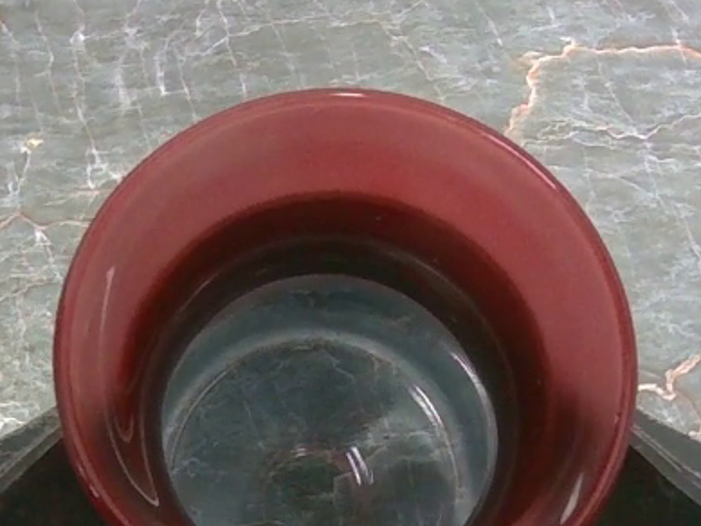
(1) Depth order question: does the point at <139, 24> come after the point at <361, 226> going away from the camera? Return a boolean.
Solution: True
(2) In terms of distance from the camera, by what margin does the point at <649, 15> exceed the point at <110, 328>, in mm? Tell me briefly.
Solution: By about 195 millimetres.
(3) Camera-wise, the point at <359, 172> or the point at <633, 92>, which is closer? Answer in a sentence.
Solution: The point at <359, 172> is nearer the lens.
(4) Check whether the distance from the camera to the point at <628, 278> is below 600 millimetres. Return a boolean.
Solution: True
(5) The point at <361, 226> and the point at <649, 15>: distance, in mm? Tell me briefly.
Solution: Roughly 225 millimetres.
